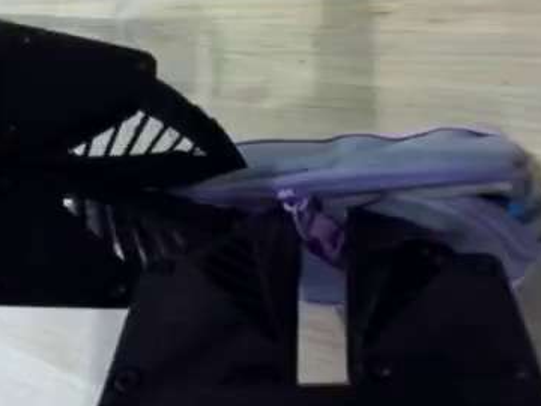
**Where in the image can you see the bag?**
[430, 173]

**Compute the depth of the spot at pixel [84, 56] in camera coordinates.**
18.3 centimetres.

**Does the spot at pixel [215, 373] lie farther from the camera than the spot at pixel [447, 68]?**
Nope.

